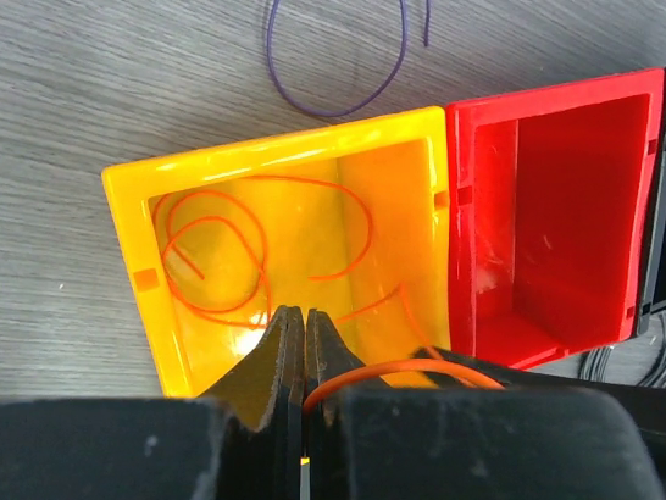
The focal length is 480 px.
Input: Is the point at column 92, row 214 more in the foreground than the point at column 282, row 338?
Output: no
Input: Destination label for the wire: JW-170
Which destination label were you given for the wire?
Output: JW-170
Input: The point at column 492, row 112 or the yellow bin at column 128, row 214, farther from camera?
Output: point at column 492, row 112
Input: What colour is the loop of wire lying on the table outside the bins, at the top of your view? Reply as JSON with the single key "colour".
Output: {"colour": "purple"}
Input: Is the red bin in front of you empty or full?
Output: The red bin looks empty.
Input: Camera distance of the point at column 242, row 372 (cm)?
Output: 9.3
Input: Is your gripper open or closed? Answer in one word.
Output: Closed
